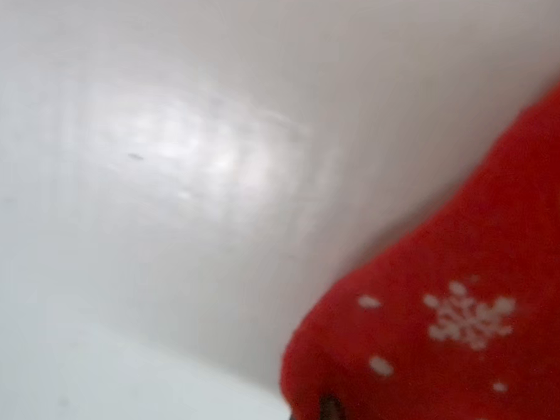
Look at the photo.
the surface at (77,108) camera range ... 0.081m
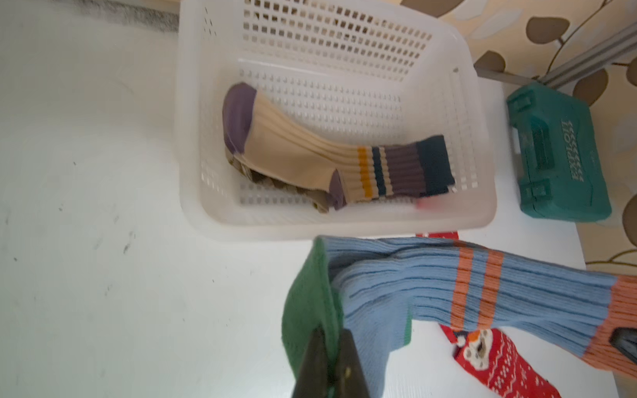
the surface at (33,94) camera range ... 0.275m
